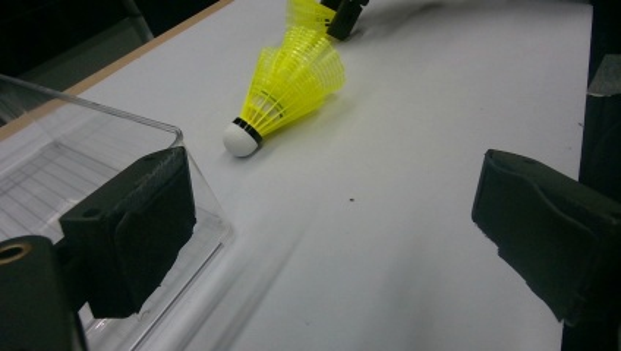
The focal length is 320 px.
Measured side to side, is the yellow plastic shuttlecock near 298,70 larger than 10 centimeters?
no

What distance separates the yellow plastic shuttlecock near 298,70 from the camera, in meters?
About 0.243 meters.

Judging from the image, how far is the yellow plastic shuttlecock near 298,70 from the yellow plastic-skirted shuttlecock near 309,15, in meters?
Around 0.125 meters, point to point.

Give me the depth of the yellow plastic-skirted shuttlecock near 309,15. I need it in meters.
Its depth is about 0.332 meters.

